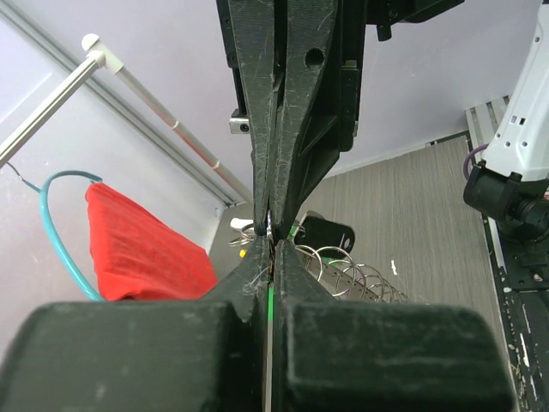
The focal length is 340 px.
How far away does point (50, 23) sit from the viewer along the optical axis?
2.376 feet

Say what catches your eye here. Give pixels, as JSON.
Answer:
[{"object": "keyring", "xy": [343, 269]}]

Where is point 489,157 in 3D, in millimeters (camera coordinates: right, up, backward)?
(276, 64, -428)

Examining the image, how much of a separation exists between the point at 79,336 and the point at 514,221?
508 millimetres

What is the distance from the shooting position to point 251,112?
0.148 metres

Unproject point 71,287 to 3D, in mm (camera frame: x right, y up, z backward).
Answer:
(-431, -169, -704)

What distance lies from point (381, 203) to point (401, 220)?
6.7 centimetres

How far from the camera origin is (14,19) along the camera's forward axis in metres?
0.700

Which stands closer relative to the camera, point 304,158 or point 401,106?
point 304,158

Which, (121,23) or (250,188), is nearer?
(121,23)

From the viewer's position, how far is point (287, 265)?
0.354ft

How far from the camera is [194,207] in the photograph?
3.319ft

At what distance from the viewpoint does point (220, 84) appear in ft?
2.522

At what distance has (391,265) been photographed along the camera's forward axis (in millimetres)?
609

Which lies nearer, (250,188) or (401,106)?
(401,106)

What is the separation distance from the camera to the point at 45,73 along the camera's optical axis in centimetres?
74.7

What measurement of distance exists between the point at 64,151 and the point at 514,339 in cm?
89.4

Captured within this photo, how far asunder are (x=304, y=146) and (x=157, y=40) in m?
0.693
